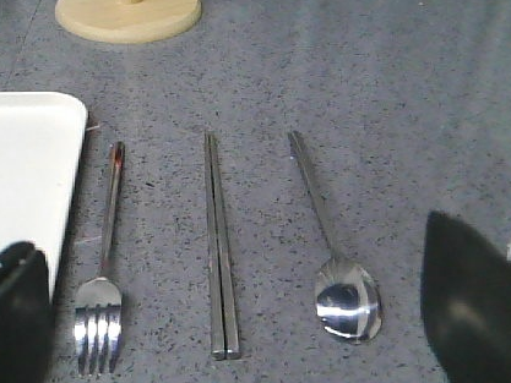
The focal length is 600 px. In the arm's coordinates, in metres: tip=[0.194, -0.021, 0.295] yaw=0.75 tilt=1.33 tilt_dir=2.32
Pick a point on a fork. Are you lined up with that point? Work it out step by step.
Fork: pixel (99, 300)
Going straight down, the gripper lands: below the picture
Offset right in the picture ≈ -0.076 m
Offset up in the picture ≈ 0.135 m
Picture right, in the arm's axes = (cos(yaw), sin(yaw)) = (cos(0.75), sin(0.75)) = (0.732, 0.682)
Picture up, in the arm's axes = (-sin(yaw), cos(yaw)) = (-0.682, 0.732)
Move = offset right × picture right + offset up × picture up = -0.076 × (0.732, 0.682) + 0.135 × (-0.682, 0.732) = (-0.148, 0.047) m
Target = tip + move = (0.194, -0.021) + (-0.148, 0.047) = (0.046, 0.026) m
Distance to move = √((-0.148)² + 0.047²) = 0.155 m
Lined up (within 0.02 m)? 0.155 ≥ 0.02, so no
